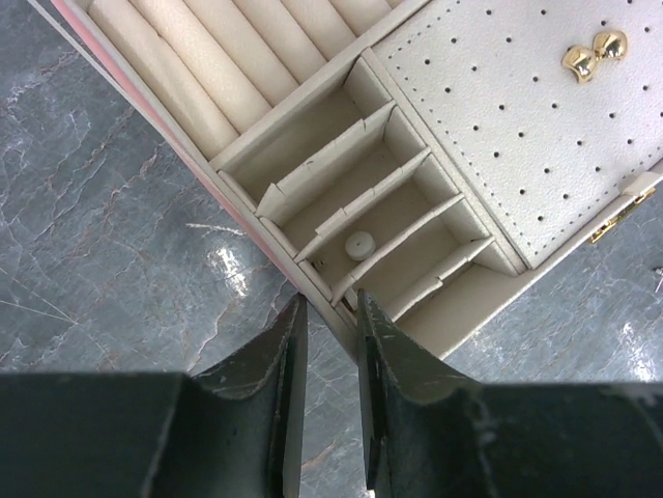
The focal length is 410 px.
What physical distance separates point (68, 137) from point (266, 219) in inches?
5.04

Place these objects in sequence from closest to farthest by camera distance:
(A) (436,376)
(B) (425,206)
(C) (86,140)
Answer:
(A) (436,376), (B) (425,206), (C) (86,140)

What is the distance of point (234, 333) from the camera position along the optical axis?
21.9cm

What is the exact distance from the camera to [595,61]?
0.468ft

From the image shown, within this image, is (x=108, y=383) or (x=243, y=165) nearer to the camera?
(x=108, y=383)

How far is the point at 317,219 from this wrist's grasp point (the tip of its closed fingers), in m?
0.040

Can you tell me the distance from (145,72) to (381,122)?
0.079 m

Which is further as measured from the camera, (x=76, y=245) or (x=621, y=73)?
(x=76, y=245)

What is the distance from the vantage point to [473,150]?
142 mm

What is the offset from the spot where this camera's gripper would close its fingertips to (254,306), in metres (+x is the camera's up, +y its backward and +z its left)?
(-0.012, -0.069, 0.043)

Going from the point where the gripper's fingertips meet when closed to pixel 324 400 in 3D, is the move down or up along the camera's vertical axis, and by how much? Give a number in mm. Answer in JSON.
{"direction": "down", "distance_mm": 67}

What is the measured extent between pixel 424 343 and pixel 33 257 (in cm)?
19.2

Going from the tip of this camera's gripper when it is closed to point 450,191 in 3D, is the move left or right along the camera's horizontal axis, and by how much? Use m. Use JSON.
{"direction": "right", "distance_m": 0.042}

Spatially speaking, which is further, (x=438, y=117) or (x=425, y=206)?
(x=425, y=206)

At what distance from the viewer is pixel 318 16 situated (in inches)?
5.42

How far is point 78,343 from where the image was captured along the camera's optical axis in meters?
0.208

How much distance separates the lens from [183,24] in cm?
13.1

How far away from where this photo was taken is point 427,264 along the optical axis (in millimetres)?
173

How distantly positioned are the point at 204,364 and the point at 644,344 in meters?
0.272

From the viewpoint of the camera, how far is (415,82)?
138mm

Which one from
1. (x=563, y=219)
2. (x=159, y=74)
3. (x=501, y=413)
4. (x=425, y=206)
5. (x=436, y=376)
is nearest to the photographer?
(x=501, y=413)

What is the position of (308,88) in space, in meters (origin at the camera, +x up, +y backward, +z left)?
(0.053, -0.133, 0.010)

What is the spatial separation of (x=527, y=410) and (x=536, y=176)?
0.434 feet

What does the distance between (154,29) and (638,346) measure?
1.022 ft

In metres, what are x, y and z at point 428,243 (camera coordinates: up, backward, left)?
(0.003, -0.172, -0.038)

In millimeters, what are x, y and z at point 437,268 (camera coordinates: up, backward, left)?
(-7, -165, -41)

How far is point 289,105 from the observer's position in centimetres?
13.2
